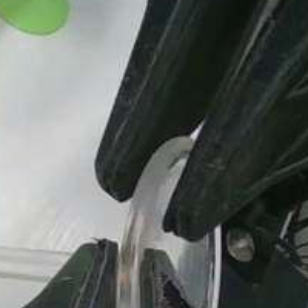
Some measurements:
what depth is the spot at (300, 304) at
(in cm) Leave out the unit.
58.6
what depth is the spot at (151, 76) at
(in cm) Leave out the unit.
15.1
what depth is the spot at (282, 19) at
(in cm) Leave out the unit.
14.1
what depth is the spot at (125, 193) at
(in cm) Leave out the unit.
15.7
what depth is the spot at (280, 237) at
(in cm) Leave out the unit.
59.9
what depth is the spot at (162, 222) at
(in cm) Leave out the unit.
14.9
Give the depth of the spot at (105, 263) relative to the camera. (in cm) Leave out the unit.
12.4
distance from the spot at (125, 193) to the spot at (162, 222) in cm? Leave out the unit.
1.3
